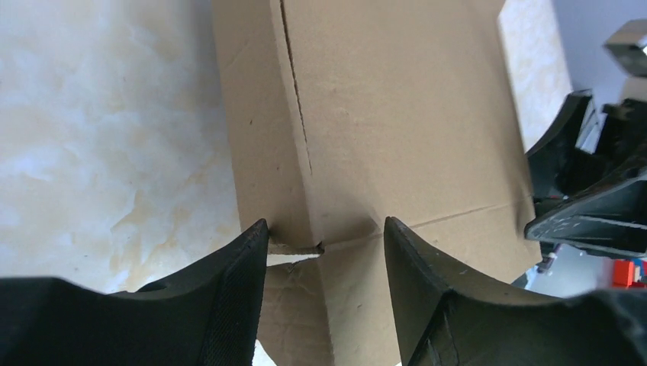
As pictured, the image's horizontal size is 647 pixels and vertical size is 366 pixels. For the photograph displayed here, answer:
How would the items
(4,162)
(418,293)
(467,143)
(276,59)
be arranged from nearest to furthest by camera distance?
(418,293), (276,59), (4,162), (467,143)

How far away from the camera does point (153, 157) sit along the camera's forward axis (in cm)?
20.8

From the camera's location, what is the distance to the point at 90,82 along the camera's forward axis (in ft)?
0.615

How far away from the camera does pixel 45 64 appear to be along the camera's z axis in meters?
0.176

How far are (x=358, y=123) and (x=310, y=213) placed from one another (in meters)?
0.054

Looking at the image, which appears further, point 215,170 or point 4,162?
point 215,170

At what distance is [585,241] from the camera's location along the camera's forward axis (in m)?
0.253

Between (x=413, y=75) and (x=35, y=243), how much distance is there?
0.233 m

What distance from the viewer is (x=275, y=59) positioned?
139mm

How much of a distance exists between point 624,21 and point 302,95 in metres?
0.670

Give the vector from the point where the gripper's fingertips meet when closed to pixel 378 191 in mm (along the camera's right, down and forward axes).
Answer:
(24, -15, 10)

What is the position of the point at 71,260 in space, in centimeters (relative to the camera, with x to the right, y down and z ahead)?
(-14.7, 4.4, 18.6)

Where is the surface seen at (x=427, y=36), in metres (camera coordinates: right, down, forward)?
(0.066, -0.098, 0.219)

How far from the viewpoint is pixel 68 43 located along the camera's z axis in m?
0.181

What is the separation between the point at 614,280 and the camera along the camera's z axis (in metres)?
0.746

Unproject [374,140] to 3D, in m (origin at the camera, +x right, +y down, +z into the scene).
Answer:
(0.022, -0.021, 0.164)

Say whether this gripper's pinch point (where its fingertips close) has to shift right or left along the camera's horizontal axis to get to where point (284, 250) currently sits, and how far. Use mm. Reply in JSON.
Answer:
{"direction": "left", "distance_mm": 19}

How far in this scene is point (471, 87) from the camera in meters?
0.253

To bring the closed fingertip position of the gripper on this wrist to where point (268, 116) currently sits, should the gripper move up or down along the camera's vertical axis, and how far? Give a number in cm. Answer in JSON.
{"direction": "up", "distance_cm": 4.9}

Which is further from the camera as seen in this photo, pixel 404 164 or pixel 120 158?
pixel 120 158

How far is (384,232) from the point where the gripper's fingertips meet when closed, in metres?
0.026

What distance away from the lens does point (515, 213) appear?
0.266 metres

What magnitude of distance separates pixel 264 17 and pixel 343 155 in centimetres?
7.0

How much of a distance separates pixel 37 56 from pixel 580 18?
2.437ft

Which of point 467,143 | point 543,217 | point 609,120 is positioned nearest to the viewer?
point 467,143

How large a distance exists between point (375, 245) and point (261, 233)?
5.3cm
